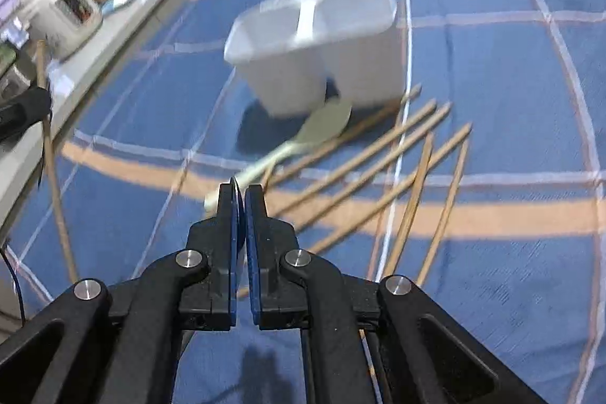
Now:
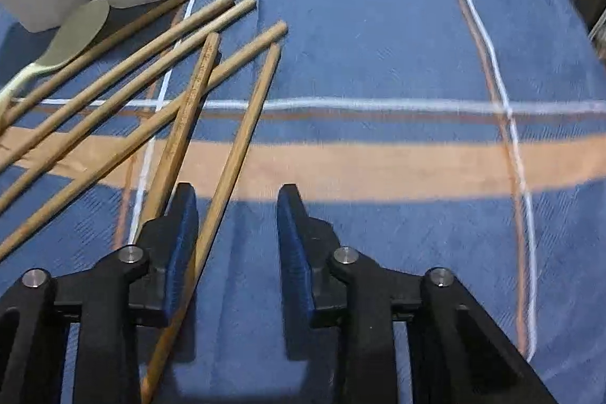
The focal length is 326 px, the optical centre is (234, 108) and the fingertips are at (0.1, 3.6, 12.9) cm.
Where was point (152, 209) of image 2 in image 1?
[399, 248]
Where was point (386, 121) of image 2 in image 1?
[529, 188]
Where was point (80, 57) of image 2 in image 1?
[329, 142]
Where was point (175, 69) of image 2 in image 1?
[404, 156]
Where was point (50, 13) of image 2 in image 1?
[296, 106]
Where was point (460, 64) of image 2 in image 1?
[572, 146]
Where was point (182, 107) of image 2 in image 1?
[415, 183]
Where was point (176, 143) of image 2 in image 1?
[413, 206]
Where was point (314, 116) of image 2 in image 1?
[490, 187]
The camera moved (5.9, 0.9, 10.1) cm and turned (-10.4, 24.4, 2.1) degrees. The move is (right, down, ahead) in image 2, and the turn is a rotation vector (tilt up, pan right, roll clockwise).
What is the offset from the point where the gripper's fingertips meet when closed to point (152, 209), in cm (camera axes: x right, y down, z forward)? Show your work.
In image 1: (399, 248)
Lens distortion: too large to triangulate
Estimated depth ≈ 12.9 cm
Right of the camera ≈ -3.4 cm
Down from the camera ≈ 4.2 cm
From the fingertips = (right, down, depth) − fingertips = (-3.4, 4.2, 12.9) − (0.1, 3.6, 12.9) = (-3.5, 0.6, 0.0) cm
If I closed now, would that point be between the fingertips? maybe
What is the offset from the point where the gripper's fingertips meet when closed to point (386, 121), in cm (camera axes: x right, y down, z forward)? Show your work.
In image 1: (529, 188)
Lens distortion: too large to triangulate
Estimated depth ≈ 13.7 cm
Right of the camera ≈ 6.9 cm
Down from the camera ≈ 0.6 cm
From the fingertips = (right, down, depth) − fingertips = (6.9, 0.6, 13.7) − (0.1, 3.6, 12.9) = (6.8, -3.0, 0.8) cm
If I closed now, would that point be between the fingertips? no
